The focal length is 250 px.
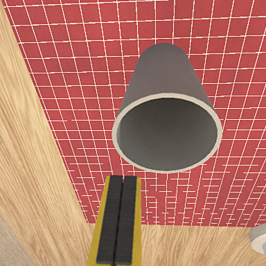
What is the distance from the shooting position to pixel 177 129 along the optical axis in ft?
0.684

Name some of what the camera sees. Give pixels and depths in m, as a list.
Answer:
- cup (165, 120): 0.220 m

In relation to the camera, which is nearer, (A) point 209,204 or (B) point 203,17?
(B) point 203,17

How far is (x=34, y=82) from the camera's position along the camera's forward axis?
0.255 m

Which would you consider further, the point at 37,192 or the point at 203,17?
the point at 37,192

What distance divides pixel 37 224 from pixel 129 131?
0.368 meters

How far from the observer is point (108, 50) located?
0.741ft

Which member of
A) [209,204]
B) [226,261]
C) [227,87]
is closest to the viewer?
[227,87]

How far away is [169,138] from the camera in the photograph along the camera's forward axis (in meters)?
0.205

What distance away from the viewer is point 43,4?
0.204m

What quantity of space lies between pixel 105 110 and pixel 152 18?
108mm

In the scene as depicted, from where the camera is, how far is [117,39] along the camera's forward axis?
0.219 meters

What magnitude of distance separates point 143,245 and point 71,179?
23.7 cm

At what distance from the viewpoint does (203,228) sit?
1.428 ft

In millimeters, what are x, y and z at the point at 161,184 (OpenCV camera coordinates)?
(41, 74, 357)

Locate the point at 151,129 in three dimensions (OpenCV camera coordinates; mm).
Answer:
(16, -3, 211)

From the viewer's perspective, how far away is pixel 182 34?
21.1 centimetres

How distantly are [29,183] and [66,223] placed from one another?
0.124 m
